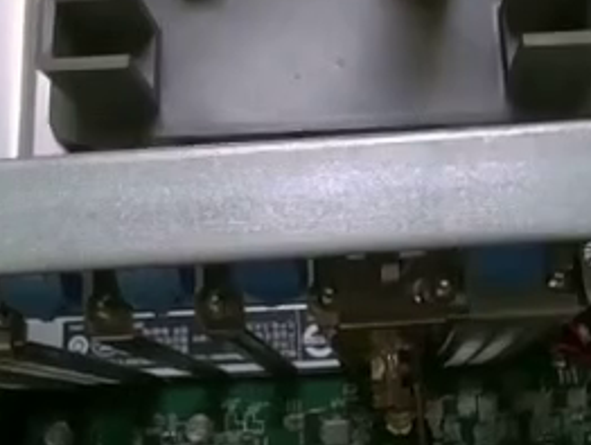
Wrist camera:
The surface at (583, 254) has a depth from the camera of 6.4 inches.
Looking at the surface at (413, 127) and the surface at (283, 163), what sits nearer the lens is the surface at (283, 163).
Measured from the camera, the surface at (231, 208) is 4.8 inches away.
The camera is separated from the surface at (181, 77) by 12.2 inches.
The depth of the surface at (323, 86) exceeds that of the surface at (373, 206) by 7.3 inches.
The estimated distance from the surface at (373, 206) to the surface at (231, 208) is 0.8 inches.
